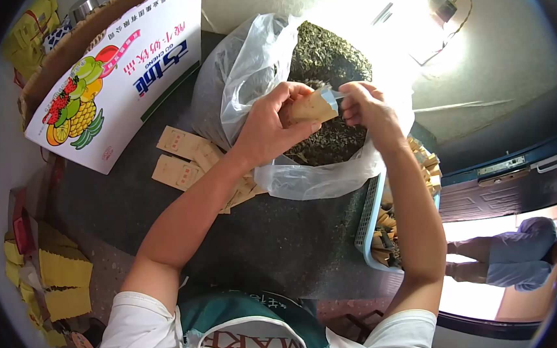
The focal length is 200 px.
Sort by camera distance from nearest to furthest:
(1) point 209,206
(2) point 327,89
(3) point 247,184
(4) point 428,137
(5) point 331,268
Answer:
(2) point 327,89 → (1) point 209,206 → (3) point 247,184 → (5) point 331,268 → (4) point 428,137

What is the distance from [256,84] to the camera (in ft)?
0.918

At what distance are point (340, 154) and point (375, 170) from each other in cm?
6.6

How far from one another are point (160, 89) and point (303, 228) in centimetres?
41.3

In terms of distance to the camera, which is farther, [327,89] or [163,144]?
[163,144]

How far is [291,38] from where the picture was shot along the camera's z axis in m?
0.260

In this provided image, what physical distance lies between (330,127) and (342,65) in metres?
0.125

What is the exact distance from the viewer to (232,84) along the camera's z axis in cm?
26.5

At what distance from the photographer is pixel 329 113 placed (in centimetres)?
24.0

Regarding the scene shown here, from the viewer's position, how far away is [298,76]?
34.0 centimetres

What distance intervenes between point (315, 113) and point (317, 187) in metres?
0.100

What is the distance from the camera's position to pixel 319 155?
0.317 meters

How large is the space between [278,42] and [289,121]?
12.7cm

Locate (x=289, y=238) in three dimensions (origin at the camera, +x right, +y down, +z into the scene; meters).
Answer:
(0.021, 0.130, 0.385)

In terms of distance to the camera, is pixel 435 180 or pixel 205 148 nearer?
pixel 205 148

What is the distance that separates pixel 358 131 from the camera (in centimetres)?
34.1

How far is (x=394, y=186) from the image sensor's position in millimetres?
249

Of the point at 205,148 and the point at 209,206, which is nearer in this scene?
the point at 209,206

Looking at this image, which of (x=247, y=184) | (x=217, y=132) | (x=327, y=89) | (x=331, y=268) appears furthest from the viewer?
(x=331, y=268)

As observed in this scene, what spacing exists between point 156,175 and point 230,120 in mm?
188

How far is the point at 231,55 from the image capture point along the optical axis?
0.276 m

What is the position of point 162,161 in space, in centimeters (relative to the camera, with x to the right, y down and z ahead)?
(-22.1, -2.4, 33.4)

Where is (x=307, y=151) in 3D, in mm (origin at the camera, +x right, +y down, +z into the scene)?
(45, -36, 309)
